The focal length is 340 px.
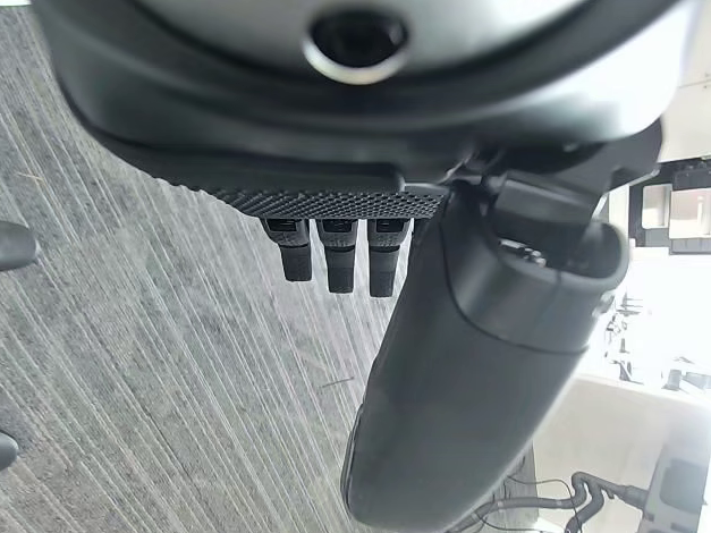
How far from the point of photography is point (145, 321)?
62.6 cm

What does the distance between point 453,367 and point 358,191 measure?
0.039 metres

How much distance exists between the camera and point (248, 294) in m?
0.761

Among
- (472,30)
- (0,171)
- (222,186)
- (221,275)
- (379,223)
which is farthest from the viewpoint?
(221,275)

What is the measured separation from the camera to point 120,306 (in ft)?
1.966

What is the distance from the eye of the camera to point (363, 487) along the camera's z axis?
93 mm

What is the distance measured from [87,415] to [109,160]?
1.376ft

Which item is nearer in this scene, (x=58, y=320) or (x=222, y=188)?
(x=222, y=188)

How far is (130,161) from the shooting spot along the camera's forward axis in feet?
0.198

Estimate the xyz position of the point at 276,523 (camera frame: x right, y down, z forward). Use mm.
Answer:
(-202, 656, 860)

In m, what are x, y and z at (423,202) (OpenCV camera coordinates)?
(0.019, -0.018, 0.098)

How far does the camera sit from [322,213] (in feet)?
0.357

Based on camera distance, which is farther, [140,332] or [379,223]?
[140,332]

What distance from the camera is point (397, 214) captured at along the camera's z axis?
0.109m

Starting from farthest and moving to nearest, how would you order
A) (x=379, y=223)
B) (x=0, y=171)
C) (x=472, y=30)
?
(x=0, y=171), (x=379, y=223), (x=472, y=30)

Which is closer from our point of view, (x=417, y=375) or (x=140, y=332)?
(x=417, y=375)

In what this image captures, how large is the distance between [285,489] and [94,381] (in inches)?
21.48

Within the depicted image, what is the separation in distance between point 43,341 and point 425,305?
68.2 cm

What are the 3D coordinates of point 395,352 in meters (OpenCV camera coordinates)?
(0.009, 0.019, 0.075)

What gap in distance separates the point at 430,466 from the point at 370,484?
2.2 centimetres

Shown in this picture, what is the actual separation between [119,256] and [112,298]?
2.80 inches

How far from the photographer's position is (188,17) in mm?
43

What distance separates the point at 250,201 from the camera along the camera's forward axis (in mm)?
94
